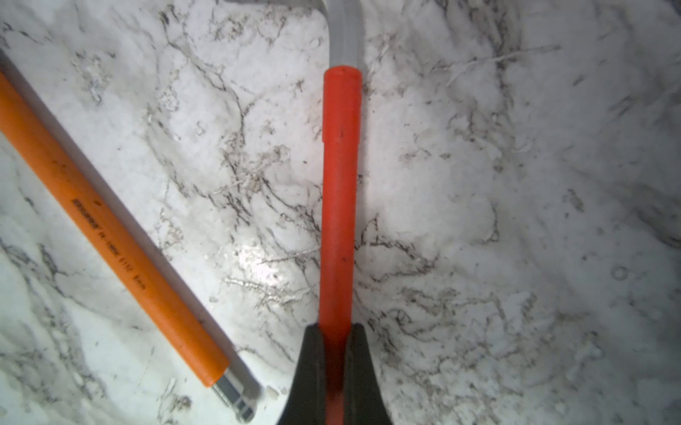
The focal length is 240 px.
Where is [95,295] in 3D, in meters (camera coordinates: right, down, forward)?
(-0.106, 0.036, 0.106)

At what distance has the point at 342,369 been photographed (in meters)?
0.089

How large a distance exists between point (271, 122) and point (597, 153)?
123 mm

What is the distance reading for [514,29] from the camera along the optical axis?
0.086 meters

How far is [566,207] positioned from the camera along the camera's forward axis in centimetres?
9.0

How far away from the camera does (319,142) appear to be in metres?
0.094

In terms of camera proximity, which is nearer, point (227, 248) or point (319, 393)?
point (319, 393)

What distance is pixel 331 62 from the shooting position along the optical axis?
8.7 centimetres

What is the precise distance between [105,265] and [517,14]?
189mm

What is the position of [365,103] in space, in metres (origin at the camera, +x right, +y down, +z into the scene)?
(0.012, -0.038, 0.091)

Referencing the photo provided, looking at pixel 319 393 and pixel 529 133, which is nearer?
pixel 319 393

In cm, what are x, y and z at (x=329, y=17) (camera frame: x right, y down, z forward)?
(-0.2, -6.5, 8.7)

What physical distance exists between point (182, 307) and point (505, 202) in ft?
0.442

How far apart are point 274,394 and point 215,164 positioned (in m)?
0.095

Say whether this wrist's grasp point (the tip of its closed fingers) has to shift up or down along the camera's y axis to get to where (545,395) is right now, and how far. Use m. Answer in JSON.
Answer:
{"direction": "down", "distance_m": 0.019}

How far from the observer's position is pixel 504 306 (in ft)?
0.308

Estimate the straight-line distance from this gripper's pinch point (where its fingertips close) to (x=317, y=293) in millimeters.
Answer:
20

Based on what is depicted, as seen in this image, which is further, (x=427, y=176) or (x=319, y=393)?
(x=427, y=176)

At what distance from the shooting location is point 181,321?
3.78 inches

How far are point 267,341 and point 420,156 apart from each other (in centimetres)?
9.5

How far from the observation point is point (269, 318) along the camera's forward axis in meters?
0.101

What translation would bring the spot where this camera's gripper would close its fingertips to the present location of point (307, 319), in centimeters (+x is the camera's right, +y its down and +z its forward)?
(-1.2, -0.7, 0.5)

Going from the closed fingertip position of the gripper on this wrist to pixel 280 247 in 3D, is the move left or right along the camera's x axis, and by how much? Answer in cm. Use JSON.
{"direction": "left", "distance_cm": 2.3}

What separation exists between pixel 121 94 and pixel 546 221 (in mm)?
175

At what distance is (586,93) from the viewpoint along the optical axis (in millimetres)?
86
